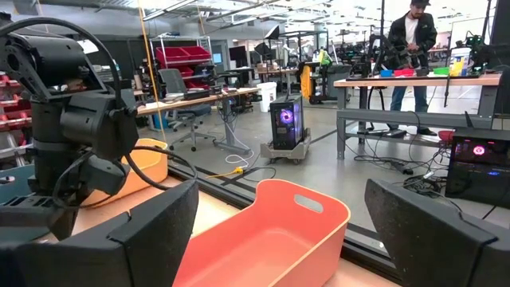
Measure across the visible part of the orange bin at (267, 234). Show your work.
Physical size: about 16.4 cm
Opposite edges: (201, 232), (344, 232)
Size in the image = 344 - 201 = 143 px
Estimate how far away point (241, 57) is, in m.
4.847
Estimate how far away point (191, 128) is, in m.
3.410
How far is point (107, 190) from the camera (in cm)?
36.2
